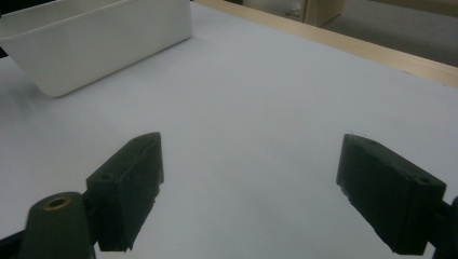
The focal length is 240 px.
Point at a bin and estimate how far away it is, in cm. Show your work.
Location: (102, 37)
Edge pixels: (14, 60), (190, 12)
Size in the image = √((190 - 14)² + (60 - 12)²) = 182 px
Actual size ≈ 26.1 cm
Depth = focal length · actual size / size in the image = 240 · 26.1 / 182 = 34.4 cm
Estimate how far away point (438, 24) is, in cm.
180.3
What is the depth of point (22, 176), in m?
0.249
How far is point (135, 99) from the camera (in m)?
0.324
